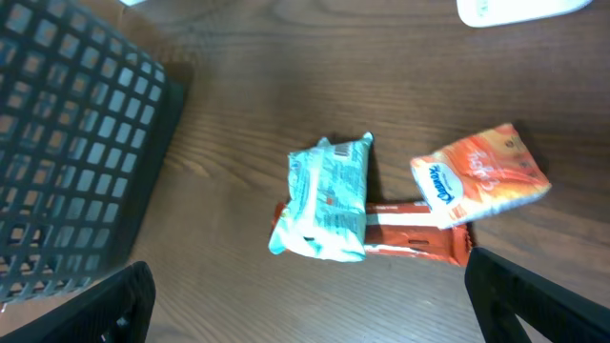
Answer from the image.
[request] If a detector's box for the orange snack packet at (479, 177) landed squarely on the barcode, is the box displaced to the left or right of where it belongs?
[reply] left
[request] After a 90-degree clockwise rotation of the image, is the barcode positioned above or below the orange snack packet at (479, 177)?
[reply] above
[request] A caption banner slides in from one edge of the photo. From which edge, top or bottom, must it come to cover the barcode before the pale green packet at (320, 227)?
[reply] top
